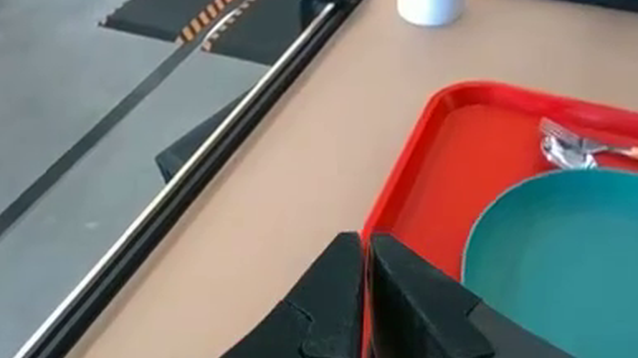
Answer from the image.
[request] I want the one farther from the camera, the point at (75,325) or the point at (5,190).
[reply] The point at (5,190).
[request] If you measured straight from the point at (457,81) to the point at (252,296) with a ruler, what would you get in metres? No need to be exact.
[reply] 0.3 metres.
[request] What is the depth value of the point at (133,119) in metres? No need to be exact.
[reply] 2.1 metres.
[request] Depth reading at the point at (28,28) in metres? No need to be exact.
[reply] 2.6 metres.
